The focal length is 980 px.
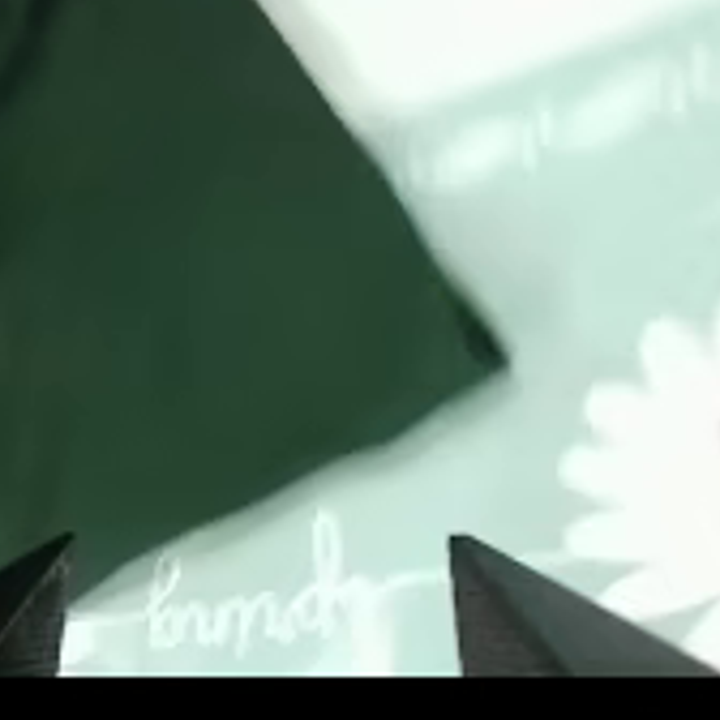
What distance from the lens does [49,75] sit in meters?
0.296

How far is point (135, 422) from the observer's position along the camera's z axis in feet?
1.083

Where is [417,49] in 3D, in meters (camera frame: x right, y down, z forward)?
(0.015, -0.080, 0.258)

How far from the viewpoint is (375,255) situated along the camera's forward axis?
279mm

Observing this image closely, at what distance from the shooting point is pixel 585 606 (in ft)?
0.526

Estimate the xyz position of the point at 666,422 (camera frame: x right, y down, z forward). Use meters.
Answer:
(0.080, 0.016, 0.269)

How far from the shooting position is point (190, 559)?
34.5 cm

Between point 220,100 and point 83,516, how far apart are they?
0.543 ft

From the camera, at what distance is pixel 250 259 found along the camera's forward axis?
293 mm

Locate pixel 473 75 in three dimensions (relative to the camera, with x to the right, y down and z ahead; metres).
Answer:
(0.029, -0.073, 0.256)

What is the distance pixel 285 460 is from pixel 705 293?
13.3 centimetres

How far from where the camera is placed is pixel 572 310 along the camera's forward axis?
267 mm

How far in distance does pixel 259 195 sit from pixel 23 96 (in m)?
0.086

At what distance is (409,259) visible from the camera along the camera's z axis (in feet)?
0.907

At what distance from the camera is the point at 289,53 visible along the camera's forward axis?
0.268 metres

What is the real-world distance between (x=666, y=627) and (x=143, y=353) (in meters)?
0.178

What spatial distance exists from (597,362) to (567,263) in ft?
0.092

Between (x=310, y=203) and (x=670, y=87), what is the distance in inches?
3.80
